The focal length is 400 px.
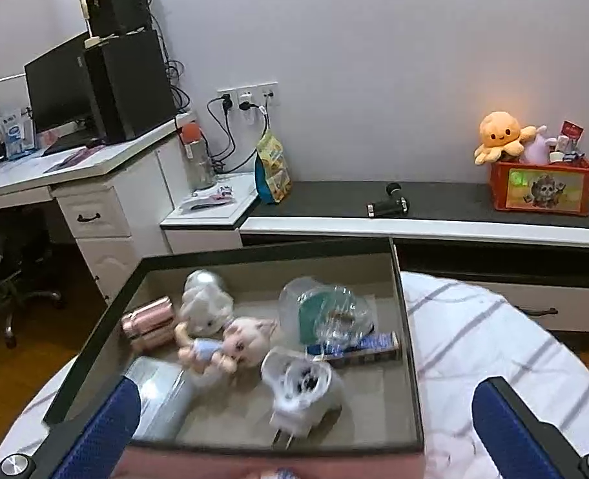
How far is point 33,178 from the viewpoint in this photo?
1.216 meters

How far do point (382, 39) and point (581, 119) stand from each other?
2.399 feet

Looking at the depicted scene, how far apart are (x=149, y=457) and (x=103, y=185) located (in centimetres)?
106.5

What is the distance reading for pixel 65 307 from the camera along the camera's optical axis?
1757 mm

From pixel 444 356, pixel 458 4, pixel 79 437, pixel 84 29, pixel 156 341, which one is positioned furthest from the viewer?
pixel 84 29

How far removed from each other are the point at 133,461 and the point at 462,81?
1315 mm

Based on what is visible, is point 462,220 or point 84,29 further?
point 84,29

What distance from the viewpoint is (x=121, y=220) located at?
1.185 meters

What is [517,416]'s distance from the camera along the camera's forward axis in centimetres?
7.9

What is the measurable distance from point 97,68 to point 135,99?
7.14 inches

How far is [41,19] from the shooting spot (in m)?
1.471

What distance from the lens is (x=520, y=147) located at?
100.8 centimetres

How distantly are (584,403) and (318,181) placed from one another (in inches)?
51.55

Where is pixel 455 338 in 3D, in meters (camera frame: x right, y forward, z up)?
(0.143, 0.326, -0.086)

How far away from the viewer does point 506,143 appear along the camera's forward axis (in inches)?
40.92

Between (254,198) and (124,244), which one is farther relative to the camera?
(254,198)

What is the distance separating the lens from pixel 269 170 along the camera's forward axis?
1346 mm

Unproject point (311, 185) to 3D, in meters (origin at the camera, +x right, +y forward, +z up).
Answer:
(0.062, 1.463, 0.198)

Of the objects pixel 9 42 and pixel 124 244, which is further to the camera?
pixel 9 42

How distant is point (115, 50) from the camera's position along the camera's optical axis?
1.132 metres

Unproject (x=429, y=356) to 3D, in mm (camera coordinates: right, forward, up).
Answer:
(116, 319, -100)

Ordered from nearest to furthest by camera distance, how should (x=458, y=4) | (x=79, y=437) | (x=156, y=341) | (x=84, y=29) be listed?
1. (x=79, y=437)
2. (x=156, y=341)
3. (x=458, y=4)
4. (x=84, y=29)

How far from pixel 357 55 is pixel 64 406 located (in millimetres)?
1275
